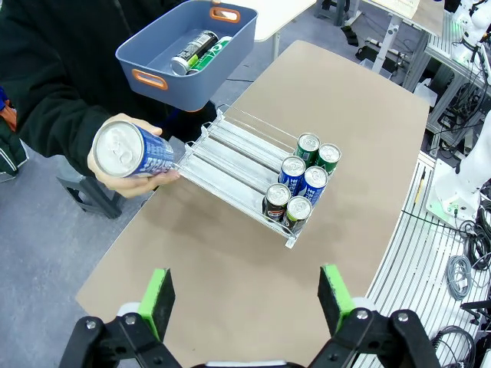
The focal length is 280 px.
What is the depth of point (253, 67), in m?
2.21
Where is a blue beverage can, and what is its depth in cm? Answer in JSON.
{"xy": [314, 182], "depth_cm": 56.3}
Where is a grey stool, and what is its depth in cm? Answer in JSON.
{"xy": [84, 189], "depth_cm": 131.1}
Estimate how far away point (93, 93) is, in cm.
53.9
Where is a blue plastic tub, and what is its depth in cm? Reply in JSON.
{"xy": [146, 55], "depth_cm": 50.0}
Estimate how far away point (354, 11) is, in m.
2.64
